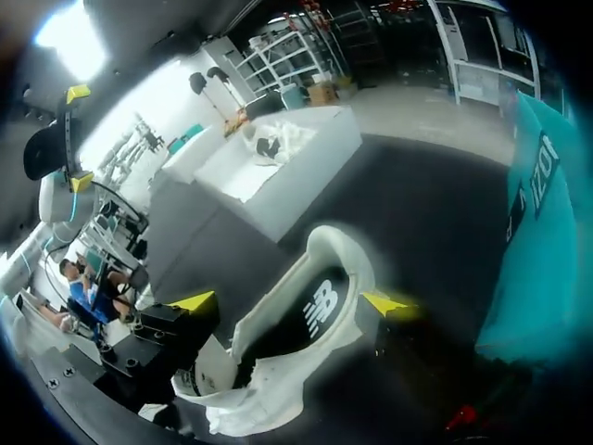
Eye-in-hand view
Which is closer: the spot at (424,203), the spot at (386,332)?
The spot at (386,332).

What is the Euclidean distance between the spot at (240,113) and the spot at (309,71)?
Around 1973 millimetres.

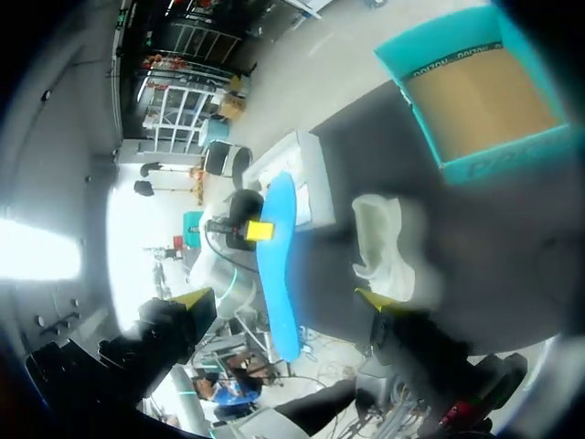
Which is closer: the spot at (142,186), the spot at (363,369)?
The spot at (363,369).

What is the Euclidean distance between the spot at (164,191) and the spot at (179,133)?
Around 1431 millimetres.

